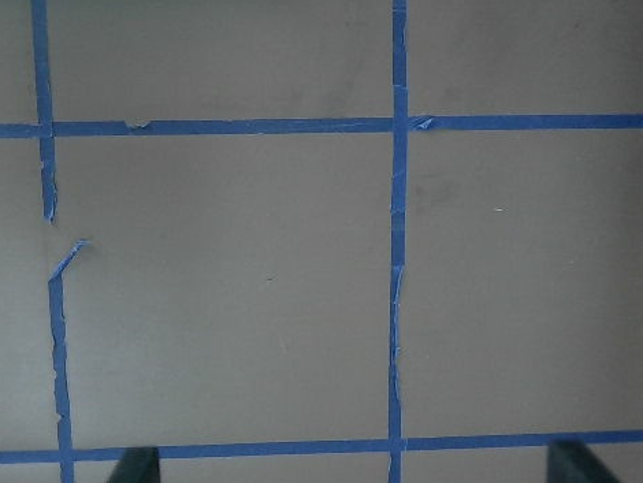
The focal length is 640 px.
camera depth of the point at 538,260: 18.6 in
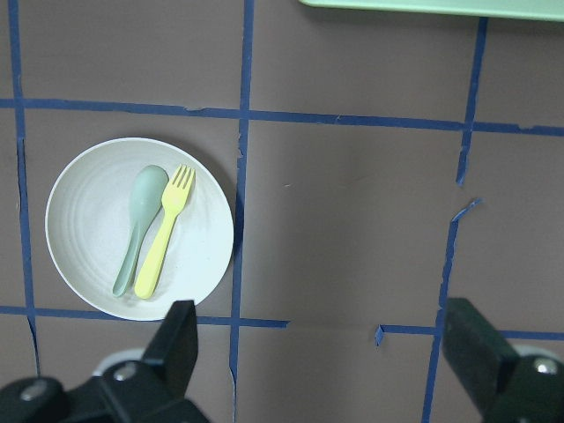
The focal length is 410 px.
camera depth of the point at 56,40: 16.6 in
